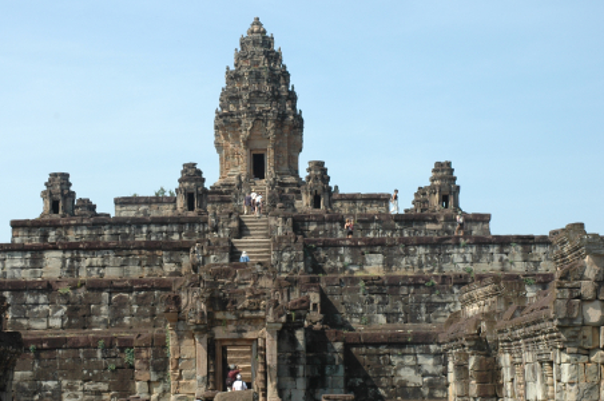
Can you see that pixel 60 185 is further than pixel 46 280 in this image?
Yes

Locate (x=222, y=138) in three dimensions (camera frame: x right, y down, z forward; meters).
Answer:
(-4.19, -3.27, 51.67)

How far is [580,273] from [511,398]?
4.60m

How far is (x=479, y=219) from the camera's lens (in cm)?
4374

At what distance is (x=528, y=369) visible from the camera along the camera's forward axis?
1860 centimetres

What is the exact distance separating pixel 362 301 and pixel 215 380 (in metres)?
8.36

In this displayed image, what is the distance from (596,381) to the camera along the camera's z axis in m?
16.2

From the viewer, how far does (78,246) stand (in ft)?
117

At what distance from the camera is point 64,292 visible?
32.3m

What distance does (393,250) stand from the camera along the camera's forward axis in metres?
35.9

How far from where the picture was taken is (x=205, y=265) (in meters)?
32.3

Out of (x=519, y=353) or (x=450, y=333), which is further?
(x=450, y=333)

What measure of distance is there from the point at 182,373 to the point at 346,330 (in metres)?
7.40

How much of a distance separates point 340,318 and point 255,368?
22.0 ft

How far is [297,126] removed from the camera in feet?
168

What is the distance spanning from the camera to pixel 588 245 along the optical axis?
53.9 feet

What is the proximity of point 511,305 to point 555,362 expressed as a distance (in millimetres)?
4398

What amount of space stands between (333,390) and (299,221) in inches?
496

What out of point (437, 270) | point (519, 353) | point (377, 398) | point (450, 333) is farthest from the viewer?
point (437, 270)

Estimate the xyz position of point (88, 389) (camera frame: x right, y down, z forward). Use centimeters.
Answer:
(-627, 556, 2875)

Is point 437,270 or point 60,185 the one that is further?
point 60,185

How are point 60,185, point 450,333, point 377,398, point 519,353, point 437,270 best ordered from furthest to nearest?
point 60,185 → point 437,270 → point 377,398 → point 450,333 → point 519,353

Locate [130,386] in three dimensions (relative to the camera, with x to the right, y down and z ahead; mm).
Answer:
(-5030, 5461, 28663)
